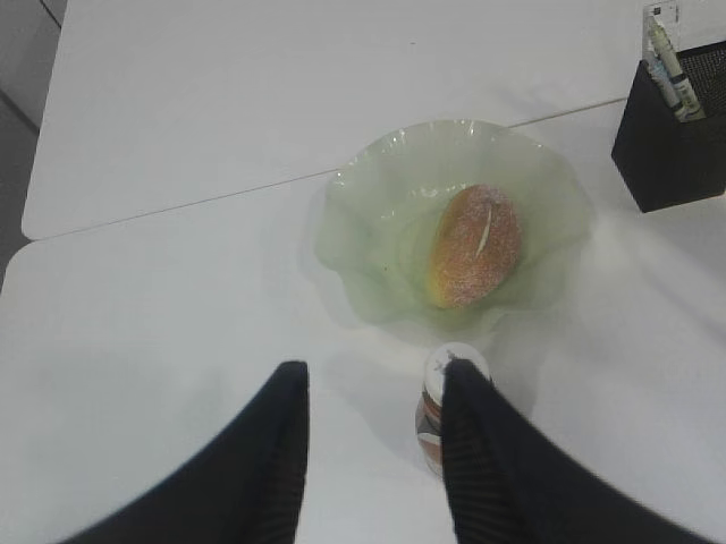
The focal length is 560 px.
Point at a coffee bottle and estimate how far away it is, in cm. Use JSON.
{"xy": [431, 449], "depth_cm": 33.1}
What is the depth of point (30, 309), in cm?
54.7
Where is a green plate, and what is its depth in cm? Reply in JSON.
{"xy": [363, 243], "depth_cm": 49.8}
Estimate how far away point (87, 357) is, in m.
0.507
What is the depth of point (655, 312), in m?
0.440
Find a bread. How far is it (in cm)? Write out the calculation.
Location: (475, 243)
Endpoints: (458, 307), (495, 189)
Apparent size = sqrt((495 - 458)**2 + (307 - 189)**2) = 124 px
Actual size ~ 10.2 cm
Distance from the camera = focal length * actual size / apparent size = 560 * 10.2 / 124 = 46.1 cm
